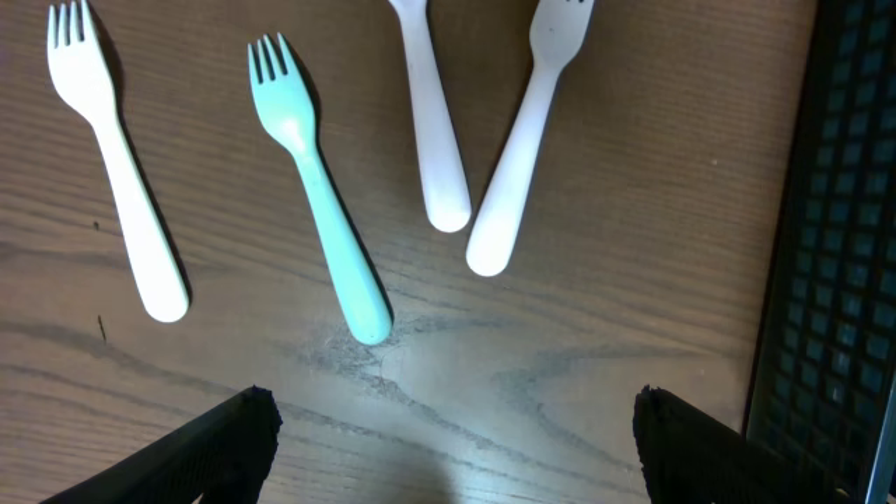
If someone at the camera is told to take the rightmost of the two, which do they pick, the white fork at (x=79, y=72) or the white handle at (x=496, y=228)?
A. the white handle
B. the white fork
A
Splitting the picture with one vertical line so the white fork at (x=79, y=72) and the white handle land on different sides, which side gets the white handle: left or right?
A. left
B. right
B
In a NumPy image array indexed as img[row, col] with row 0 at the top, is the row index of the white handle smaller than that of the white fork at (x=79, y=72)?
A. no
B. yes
A
